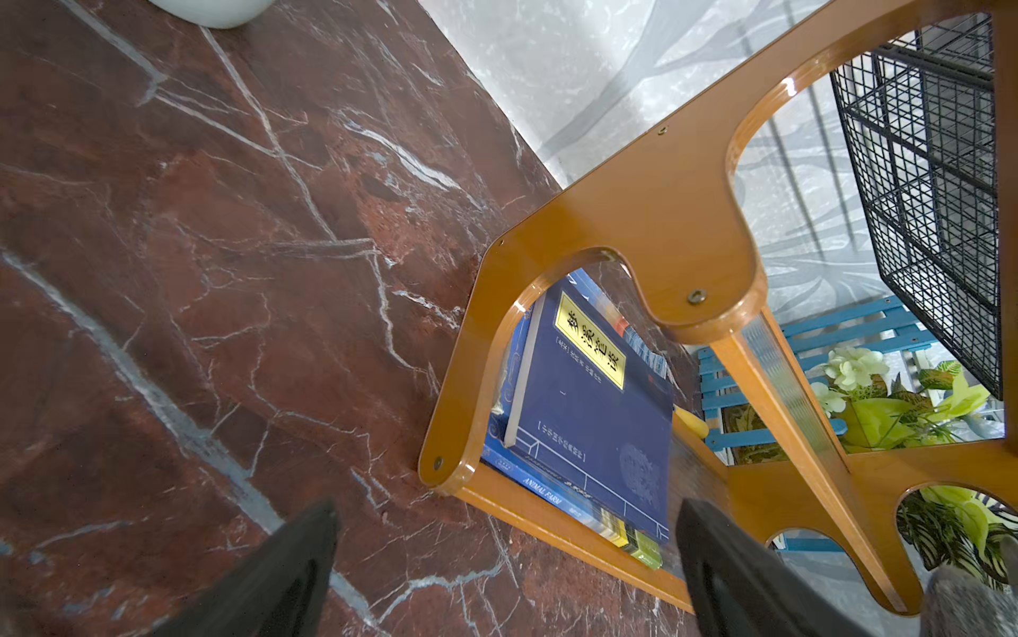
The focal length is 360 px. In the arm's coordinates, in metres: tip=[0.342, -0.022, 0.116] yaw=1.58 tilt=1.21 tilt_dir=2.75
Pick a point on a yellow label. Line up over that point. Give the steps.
Yellow label: pixel (574, 324)
Spot straight below the gripper: (333, 534)
Offset right in the picture ≈ 0.123 m
Offset up in the picture ≈ 0.131 m
Picture right, in the arm's axes = (cos(yaw), sin(yaw)) = (cos(1.58), sin(1.58)) = (-0.009, 1.000)
Picture up, in the arm's axes = (-sin(yaw), cos(yaw)) = (-1.000, -0.009)
Move = offset right · picture right + offset up · picture up = 0.123 · (-0.009, 1.000) + 0.131 · (-1.000, -0.009) = (-0.132, 0.122) m
Goal = tip + move = (0.342, -0.022) + (-0.132, 0.122) = (0.210, 0.100) m
Length of the move = √((-0.132)² + 0.122²) = 0.180 m
Lined up to begin with (within 0.02 m)? 0.180 ≥ 0.02, so no
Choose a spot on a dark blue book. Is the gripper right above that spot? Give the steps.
Dark blue book: pixel (588, 425)
Spot straight below the gripper: (333, 534)
Offset right in the picture ≈ 0.140 m
Offset up in the picture ≈ 0.065 m
Picture right, in the arm's axes = (cos(yaw), sin(yaw)) = (cos(1.58), sin(1.58)) = (-0.009, 1.000)
Picture up, in the arm's axes = (-sin(yaw), cos(yaw)) = (-1.000, -0.009)
Move = offset right · picture right + offset up · picture up = 0.140 · (-0.009, 1.000) + 0.065 · (-1.000, -0.009) = (-0.066, 0.139) m
Goal = tip + move = (0.342, -0.022) + (-0.066, 0.139) = (0.276, 0.117) m
Length of the move = √((-0.066)² + 0.139²) = 0.154 m
Lined up (within 0.02 m)? 0.154 ≥ 0.02, so no
